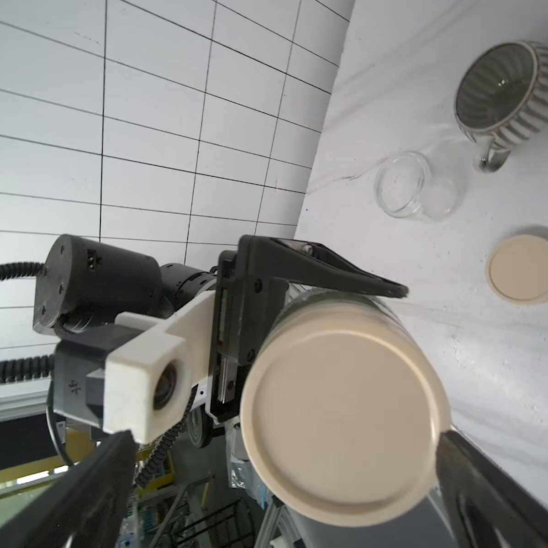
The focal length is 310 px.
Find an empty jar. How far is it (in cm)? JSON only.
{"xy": [409, 190], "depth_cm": 41.1}
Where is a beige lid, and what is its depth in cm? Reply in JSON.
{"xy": [343, 423], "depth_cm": 11.7}
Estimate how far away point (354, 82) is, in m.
0.628
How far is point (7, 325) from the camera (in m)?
0.575
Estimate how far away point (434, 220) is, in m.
0.481
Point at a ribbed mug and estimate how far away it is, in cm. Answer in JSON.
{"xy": [507, 94], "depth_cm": 37.7}
